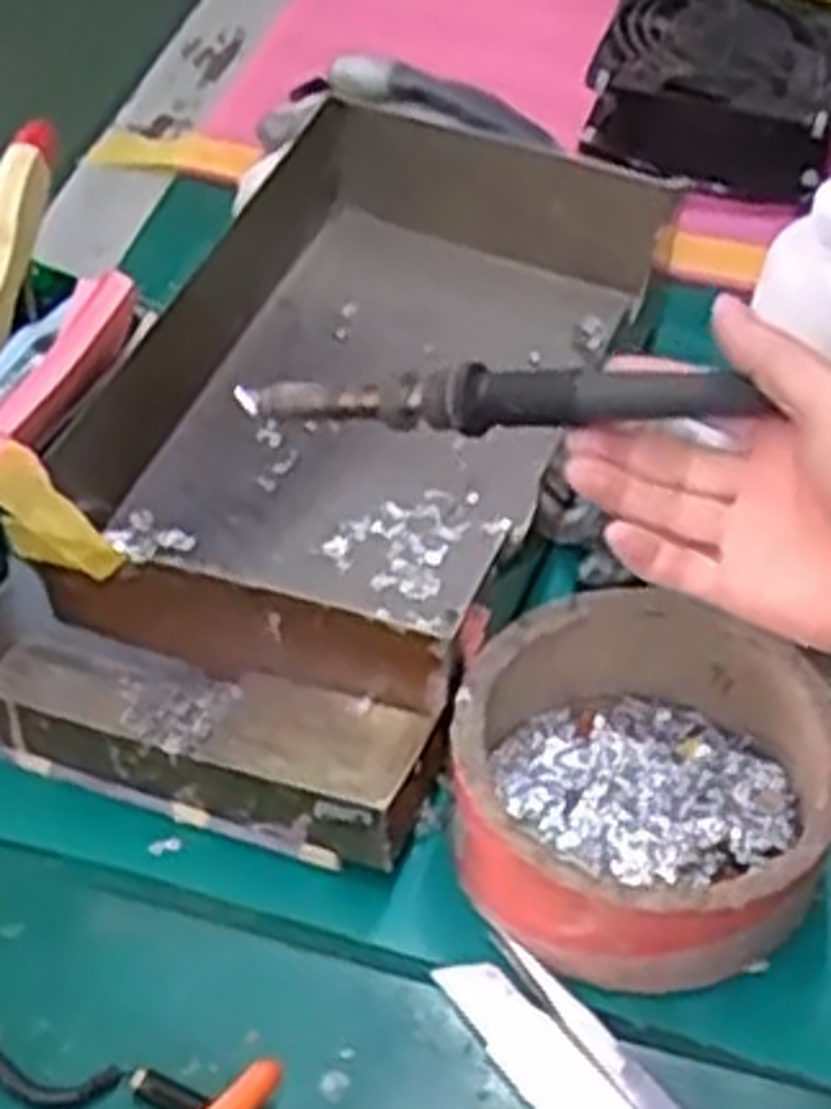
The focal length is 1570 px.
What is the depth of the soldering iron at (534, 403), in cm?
48.1
